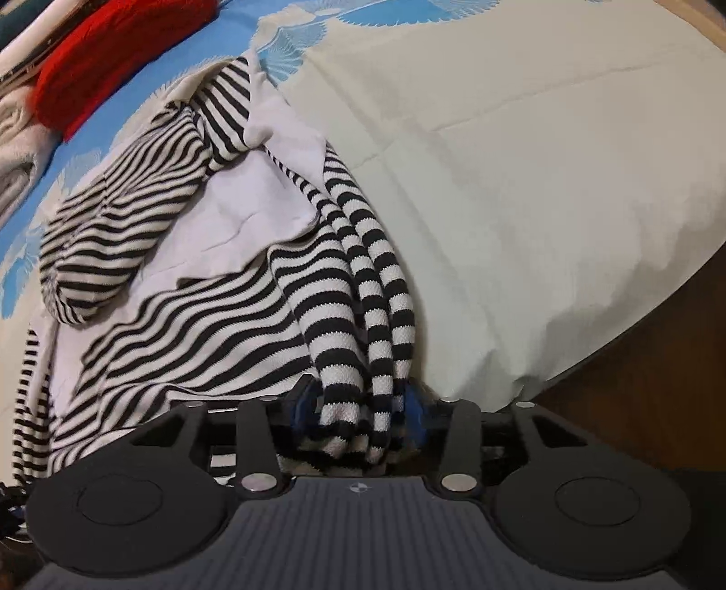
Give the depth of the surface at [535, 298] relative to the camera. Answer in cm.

17.2cm.

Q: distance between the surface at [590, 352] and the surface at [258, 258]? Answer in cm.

21.8cm.

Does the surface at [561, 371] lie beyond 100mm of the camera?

Yep.

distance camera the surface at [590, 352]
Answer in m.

0.158m.

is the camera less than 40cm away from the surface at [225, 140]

Yep.

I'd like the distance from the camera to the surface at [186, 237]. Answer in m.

0.263m.

